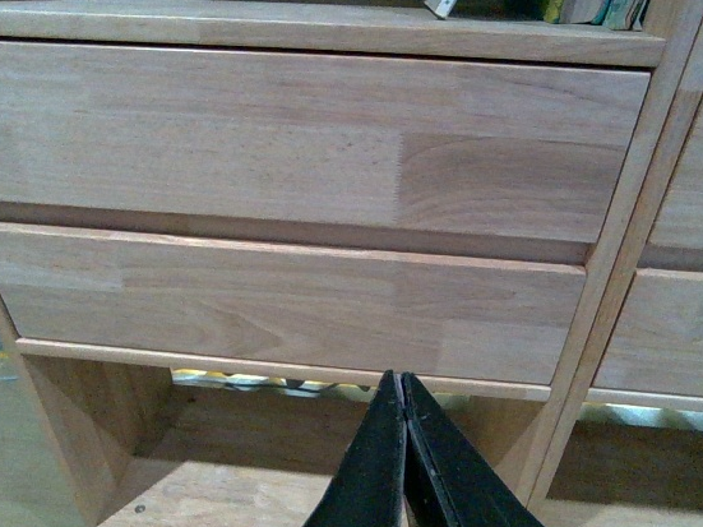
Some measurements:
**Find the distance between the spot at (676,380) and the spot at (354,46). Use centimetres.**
I get 42.6 centimetres.

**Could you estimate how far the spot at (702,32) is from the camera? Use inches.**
The spot at (702,32) sits about 13.1 inches away.

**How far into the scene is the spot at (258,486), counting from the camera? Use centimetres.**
It's roughly 77.5 centimetres from the lens.

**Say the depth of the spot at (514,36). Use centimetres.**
I'd estimate 34.3 centimetres.

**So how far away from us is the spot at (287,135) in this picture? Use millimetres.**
It's about 389 millimetres away.

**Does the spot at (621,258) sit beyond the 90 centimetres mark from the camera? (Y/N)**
N

